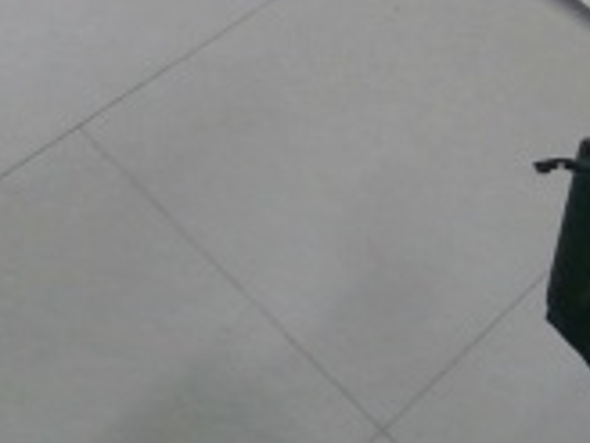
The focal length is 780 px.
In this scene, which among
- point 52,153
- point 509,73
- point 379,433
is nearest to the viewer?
point 379,433

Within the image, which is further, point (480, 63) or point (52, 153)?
point (480, 63)

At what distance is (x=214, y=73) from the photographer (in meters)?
0.182

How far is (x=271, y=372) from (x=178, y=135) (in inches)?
2.32

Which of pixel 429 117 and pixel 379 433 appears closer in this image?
pixel 379 433

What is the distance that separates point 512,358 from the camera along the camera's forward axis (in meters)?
0.149

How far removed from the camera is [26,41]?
7.26 inches

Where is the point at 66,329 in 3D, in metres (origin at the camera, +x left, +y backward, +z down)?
(0.044, -0.145, 0.021)

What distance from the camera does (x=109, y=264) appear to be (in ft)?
0.504

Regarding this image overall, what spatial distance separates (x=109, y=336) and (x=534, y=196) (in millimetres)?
92

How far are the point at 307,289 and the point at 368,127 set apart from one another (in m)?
0.043

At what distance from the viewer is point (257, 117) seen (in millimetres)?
176

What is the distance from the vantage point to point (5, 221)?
157 millimetres

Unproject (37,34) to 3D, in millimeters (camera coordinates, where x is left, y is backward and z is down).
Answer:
(63, -186, -45)

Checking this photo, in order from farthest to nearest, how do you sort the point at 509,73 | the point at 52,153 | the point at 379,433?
1. the point at 509,73
2. the point at 52,153
3. the point at 379,433

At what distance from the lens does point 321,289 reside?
6.07 inches

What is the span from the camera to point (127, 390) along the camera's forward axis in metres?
0.140

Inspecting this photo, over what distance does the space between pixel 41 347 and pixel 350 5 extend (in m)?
0.112

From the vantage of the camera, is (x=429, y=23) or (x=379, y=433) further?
(x=429, y=23)

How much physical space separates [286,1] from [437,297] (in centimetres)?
8.6

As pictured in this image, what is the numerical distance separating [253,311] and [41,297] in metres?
0.042

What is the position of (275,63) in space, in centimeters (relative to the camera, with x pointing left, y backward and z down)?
(0.5, -18.5, -3.7)

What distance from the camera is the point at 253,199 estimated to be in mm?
164
